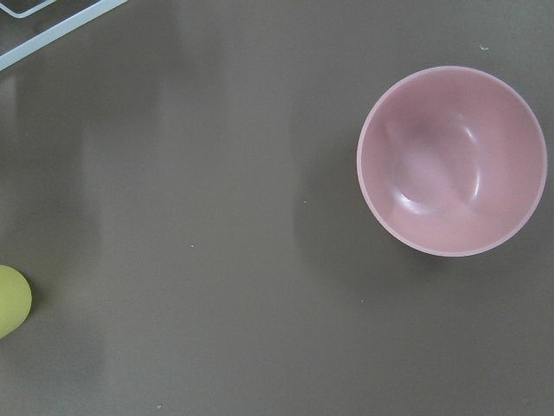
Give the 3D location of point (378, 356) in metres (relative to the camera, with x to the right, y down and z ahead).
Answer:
(0.083, 0.120, 0.331)

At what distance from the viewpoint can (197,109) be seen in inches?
13.36

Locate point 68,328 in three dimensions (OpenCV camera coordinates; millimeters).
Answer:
(-173, 98, 333)

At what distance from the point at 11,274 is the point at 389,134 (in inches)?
12.74

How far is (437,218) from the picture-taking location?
1.072 ft

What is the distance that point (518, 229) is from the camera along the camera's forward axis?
0.281 metres

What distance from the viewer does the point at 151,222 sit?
0.336 metres

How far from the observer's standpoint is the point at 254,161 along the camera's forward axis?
338 millimetres

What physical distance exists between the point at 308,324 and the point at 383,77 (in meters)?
0.216

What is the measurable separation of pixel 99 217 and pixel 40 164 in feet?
0.221

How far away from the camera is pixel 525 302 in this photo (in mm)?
333

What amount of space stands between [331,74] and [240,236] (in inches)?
6.17

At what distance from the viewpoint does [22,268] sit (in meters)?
0.335

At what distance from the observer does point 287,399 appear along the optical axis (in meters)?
0.330

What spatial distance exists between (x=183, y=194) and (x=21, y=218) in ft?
0.451

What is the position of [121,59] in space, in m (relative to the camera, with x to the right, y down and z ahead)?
(-0.132, -0.128, 0.341)

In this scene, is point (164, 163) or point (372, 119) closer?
point (372, 119)

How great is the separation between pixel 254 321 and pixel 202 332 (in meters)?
0.044

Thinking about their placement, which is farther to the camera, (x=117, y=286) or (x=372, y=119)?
(x=117, y=286)

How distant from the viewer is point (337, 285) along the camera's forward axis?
13.14 inches
